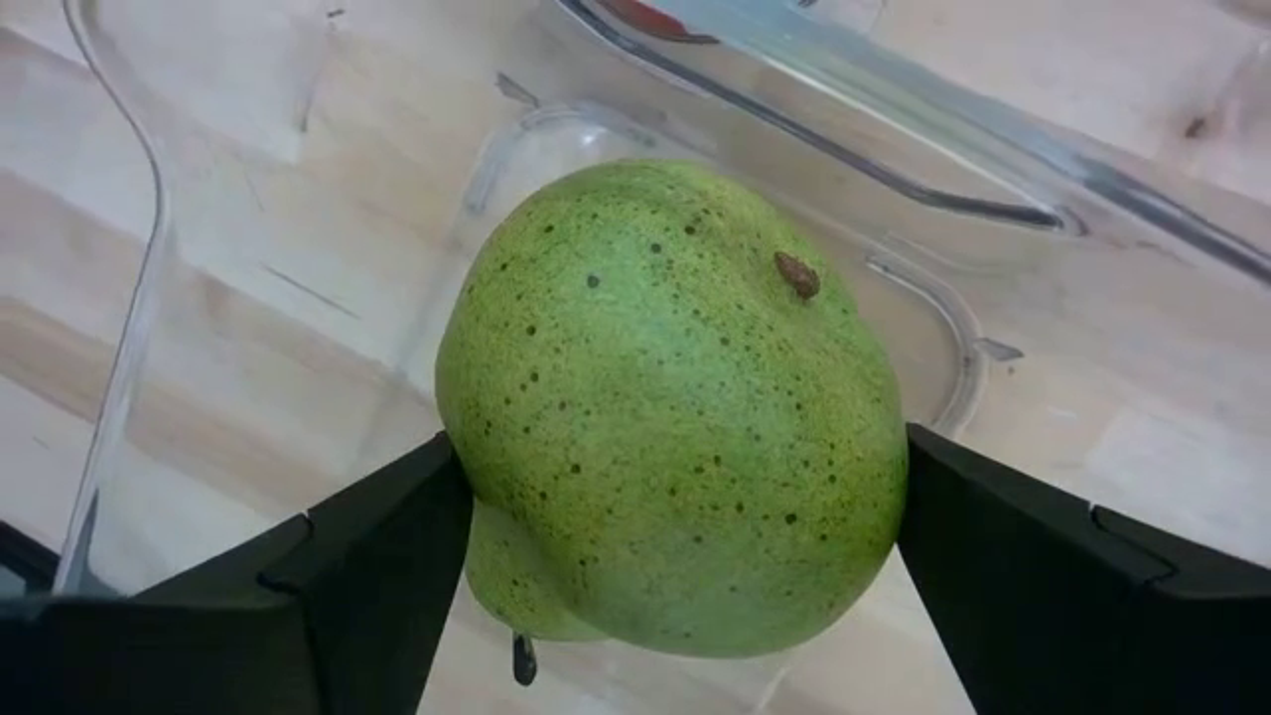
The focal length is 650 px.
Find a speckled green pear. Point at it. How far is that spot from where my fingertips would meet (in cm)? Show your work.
Where the fingertips would meet: at (694, 466), depth ≈ 10.9 cm
Speckled green pear: at (666, 457), depth ≈ 7.7 cm
Ahead = object depth - fingertip depth = 7.7 - 10.9 = -3.2 cm
Right of the fingertips ≈ -0.6 cm
Down from the fingertips ≈ -0.6 cm
Distance = √(ahead² + right² + down²) = √((-3.2)² + (-0.6)² + (-0.6)²) = 3.3 cm
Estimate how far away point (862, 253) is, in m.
0.163
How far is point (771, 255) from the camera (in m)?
0.089
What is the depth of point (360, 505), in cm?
7.6
